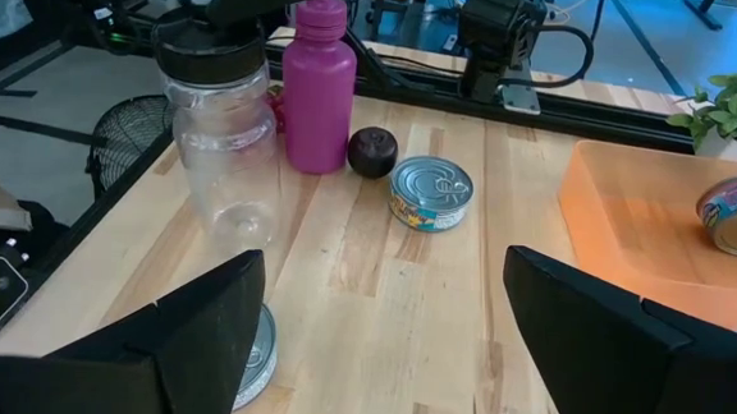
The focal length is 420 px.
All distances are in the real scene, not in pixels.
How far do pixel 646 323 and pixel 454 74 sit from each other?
0.624m

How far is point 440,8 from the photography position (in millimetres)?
3003

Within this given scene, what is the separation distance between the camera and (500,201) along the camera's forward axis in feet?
1.550

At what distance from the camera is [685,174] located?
18.30 inches

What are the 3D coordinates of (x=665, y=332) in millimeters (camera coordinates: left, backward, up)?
(-45, -65, -19)

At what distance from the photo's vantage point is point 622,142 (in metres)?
0.572

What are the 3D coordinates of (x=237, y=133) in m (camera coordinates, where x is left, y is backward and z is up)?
(0.091, -0.284, 0.051)

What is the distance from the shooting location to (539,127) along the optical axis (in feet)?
1.921

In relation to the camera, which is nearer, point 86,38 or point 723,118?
point 723,118

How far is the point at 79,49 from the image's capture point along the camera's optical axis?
235.7cm

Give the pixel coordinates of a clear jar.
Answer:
(220, 125)

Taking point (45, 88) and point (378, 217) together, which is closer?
point (378, 217)

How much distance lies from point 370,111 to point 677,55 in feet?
11.117

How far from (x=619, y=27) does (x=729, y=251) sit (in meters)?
3.558

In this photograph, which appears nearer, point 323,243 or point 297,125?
point 323,243

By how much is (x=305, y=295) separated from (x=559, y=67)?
9.296 feet

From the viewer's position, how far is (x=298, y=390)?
303 millimetres

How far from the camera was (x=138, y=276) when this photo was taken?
13.94 inches
